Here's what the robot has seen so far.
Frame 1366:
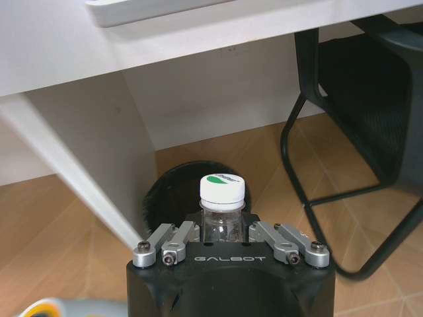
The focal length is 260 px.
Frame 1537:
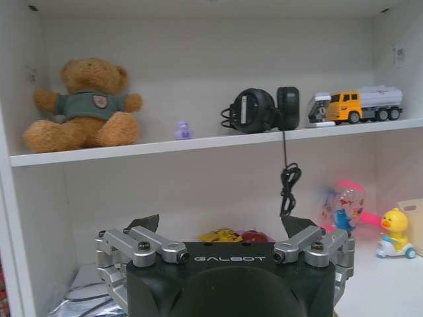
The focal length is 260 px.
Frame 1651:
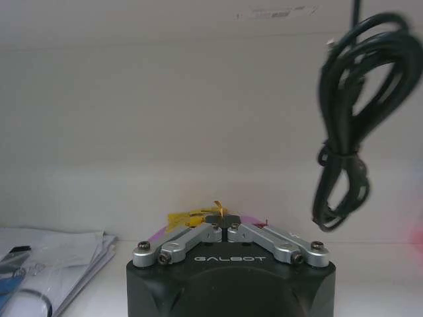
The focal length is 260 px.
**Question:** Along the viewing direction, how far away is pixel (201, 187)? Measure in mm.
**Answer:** 442

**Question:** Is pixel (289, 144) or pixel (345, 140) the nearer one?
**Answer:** pixel (345, 140)

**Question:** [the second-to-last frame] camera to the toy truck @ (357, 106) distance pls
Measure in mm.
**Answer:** 678

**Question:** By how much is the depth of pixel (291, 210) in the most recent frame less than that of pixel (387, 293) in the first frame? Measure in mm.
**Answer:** 215

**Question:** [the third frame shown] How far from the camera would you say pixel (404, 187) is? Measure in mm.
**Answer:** 413

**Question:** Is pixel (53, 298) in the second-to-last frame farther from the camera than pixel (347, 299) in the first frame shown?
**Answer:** No

